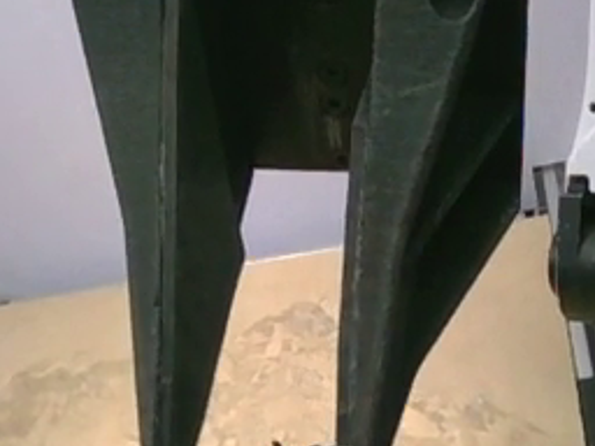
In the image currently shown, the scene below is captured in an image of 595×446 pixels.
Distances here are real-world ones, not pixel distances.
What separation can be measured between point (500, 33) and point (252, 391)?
55.6 cm

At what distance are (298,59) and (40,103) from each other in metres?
0.70

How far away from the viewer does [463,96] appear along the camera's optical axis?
0.510ft

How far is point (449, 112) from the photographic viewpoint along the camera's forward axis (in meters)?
0.15

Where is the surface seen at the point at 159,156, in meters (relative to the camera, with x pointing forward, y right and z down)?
(0.156, -0.021, -0.010)

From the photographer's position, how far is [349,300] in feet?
0.49

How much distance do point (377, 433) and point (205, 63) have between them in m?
0.07

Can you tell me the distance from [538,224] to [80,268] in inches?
16.62

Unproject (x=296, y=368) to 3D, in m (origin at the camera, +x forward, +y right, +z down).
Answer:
(0.699, 0.000, 0.103)

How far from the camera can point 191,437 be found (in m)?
0.16

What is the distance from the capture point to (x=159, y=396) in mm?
155

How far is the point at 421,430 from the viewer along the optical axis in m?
0.61

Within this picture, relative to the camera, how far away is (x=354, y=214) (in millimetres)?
152

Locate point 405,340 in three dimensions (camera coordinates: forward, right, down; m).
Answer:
(0.157, 0.017, 0.019)

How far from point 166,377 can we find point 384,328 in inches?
1.37

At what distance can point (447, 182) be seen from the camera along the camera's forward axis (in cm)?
16.1

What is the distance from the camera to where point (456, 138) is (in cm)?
15.9
